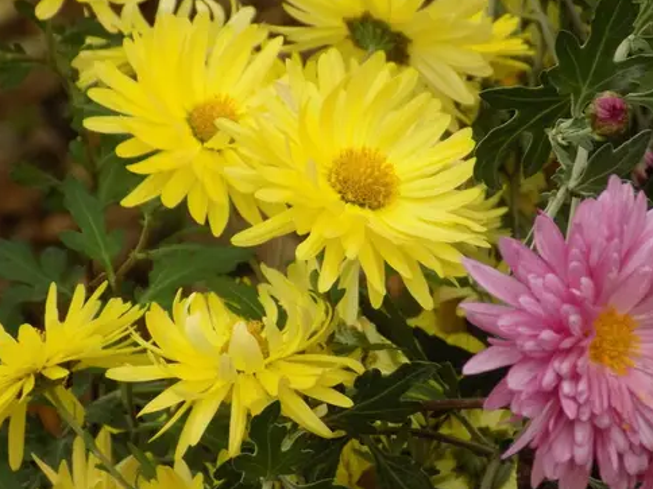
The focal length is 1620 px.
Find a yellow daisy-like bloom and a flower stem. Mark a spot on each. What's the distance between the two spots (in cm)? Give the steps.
Yellow daisy-like bloom: at (362, 177), depth ≈ 38.2 cm
Flower stem: at (107, 462), depth ≈ 36.8 cm
Offset across the image ≈ 8.7 cm
Depth offset = 38.2 - 36.8 = 1.4 cm
Total distance = sqrt(offset across the image^2 + depth offset^2) = sqrt(8.7^2 + 1.4^2) = 8.8 cm
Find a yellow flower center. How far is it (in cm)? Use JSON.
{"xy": [363, 178], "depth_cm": 38.3}
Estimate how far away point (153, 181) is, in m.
0.38
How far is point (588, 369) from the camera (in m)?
0.33
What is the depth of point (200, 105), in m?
0.39
